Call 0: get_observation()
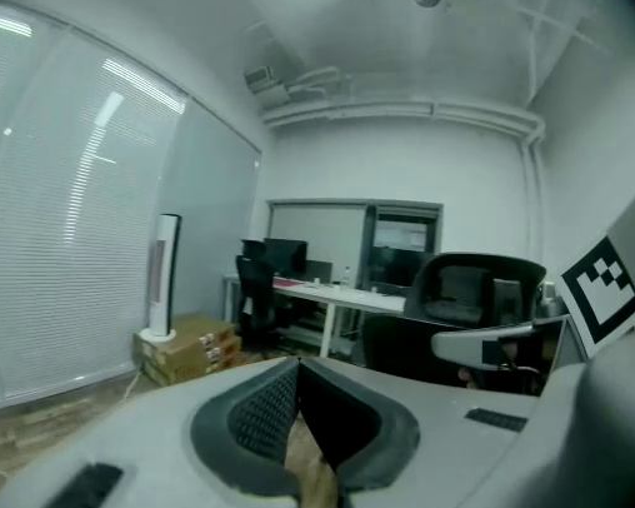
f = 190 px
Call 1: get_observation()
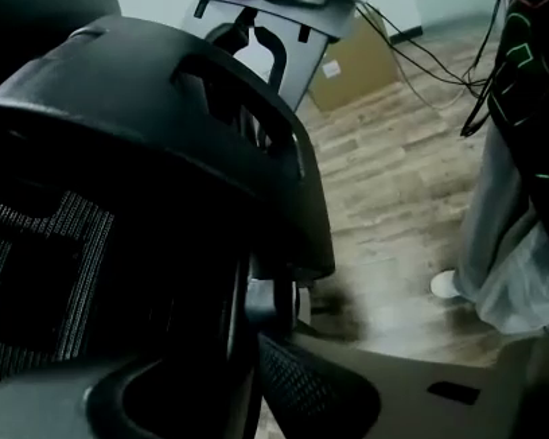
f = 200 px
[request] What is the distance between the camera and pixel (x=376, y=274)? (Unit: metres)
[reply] 0.88 meters
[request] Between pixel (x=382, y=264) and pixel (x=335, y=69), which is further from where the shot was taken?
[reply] pixel (x=335, y=69)
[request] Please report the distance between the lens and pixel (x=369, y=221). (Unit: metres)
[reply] 0.99 meters
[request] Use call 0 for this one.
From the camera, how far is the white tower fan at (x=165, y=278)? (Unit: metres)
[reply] 0.95 meters
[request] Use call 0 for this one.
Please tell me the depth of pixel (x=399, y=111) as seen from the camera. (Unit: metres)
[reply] 1.81 meters
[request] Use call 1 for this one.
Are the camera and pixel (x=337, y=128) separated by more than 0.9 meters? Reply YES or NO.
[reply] YES
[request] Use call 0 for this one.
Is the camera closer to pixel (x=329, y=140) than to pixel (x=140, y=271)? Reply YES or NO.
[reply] NO
